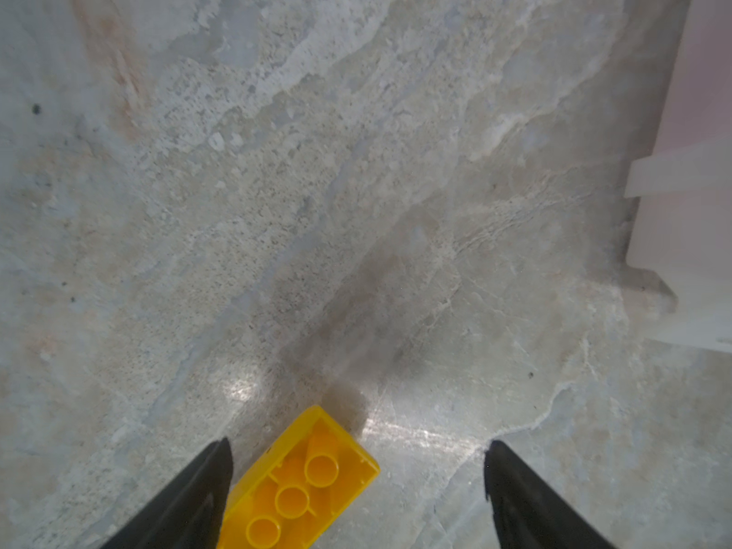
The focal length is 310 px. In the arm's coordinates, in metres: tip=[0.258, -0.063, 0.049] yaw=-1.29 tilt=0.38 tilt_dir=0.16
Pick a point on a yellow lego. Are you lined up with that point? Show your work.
Yellow lego: pixel (314, 471)
Going straight down, the gripper lands at: (350, 396)
Offset right in the image ~ -0.015 m
Offset up in the image ~ -0.019 m
Image right, in the arm's axes = (cos(yaw), sin(yaw)) = (cos(-1.29), sin(-1.29)) = (0.277, -0.961)
Image up, in the arm's axes = (-sin(yaw), cos(yaw)) = (0.961, 0.277)
Move = offset right * image right + offset up * image up = -0.015 * (0.277, -0.961) + (-0.019) * (0.961, 0.277) = (-0.022, 0.009) m
New position = tip + move = (0.258, -0.063) + (-0.022, 0.009) = (0.236, -0.054) m
Distance to move = sqrt((-0.022)**2 + 0.009**2) = 0.024 m
Lined up (within 0.02 m)? 0.024 >= 0.02, so no
